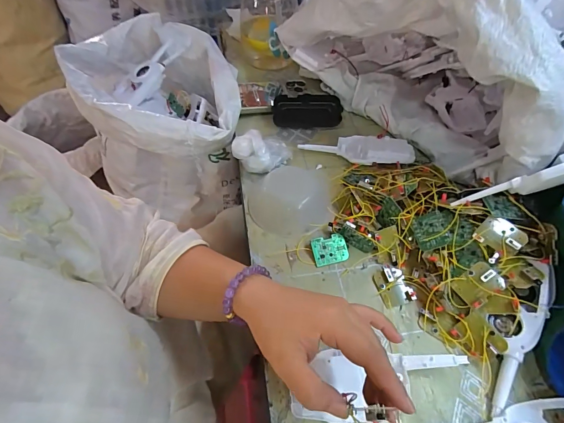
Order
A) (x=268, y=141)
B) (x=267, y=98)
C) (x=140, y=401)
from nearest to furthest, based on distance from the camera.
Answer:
(x=140, y=401)
(x=268, y=141)
(x=267, y=98)

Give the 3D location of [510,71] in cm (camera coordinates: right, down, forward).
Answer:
(19.9, -12.3, 27.8)

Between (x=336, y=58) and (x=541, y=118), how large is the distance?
0.33 metres

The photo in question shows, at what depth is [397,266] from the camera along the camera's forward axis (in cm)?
38.8

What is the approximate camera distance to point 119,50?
0.58m

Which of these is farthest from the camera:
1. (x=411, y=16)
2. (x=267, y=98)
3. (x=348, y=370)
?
(x=267, y=98)

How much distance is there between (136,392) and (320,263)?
8.75 inches

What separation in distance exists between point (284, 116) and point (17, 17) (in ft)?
4.12

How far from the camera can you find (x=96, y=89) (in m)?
0.49

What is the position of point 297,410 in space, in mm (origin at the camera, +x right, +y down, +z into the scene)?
(14, 183, 291)

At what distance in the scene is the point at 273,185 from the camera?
43.2 centimetres

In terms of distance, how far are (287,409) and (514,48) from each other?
0.38 metres

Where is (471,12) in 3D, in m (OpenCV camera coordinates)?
(0.172, -0.181, 0.289)

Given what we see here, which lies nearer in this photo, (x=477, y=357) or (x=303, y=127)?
(x=477, y=357)

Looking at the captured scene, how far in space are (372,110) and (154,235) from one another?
383mm

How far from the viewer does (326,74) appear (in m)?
0.53

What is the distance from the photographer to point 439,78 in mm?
582

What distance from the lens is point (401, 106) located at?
0.55 m

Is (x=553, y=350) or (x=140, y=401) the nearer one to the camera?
(x=140, y=401)

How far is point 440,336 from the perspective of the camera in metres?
0.34

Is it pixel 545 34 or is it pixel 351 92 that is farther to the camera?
pixel 351 92

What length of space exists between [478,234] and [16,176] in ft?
1.36

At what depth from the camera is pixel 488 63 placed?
287mm
